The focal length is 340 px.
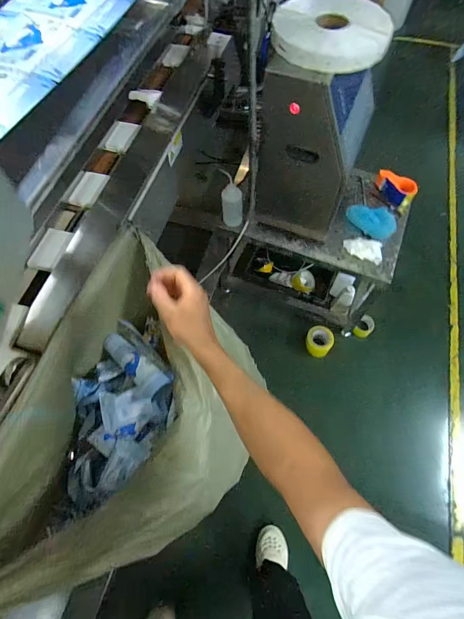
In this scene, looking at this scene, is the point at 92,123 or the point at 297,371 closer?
the point at 92,123

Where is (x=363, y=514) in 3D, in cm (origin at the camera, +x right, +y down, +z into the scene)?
(13.7, 21.2, 35.4)

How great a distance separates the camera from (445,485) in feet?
4.315

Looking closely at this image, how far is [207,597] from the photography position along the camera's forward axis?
1.136 metres

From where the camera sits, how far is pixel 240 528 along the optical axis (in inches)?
49.21

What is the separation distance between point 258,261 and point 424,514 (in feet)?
4.193

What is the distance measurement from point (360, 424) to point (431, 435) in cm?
30.2

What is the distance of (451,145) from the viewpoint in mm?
2287

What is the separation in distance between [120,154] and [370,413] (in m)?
1.464

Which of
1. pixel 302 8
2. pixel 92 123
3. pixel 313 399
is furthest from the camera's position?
pixel 313 399

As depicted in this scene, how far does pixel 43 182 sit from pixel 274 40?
68.3 cm

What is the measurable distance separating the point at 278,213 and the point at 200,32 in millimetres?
666

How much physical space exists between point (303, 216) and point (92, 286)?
76.7 centimetres

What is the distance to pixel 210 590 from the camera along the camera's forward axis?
1147mm

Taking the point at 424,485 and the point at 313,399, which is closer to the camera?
the point at 424,485

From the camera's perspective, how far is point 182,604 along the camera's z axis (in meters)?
1.122

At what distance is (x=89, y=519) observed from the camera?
637 millimetres

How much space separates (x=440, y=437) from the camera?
1.372m

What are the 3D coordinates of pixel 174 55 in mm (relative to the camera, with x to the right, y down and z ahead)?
(-187, -818, 1101)

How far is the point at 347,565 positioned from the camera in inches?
12.26

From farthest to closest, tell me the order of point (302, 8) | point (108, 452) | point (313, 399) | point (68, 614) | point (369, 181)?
1. point (313, 399)
2. point (369, 181)
3. point (68, 614)
4. point (302, 8)
5. point (108, 452)

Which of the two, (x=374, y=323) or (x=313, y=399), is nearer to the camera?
(x=374, y=323)

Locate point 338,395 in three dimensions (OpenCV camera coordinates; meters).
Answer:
(0.524, 0.424, 1.684)
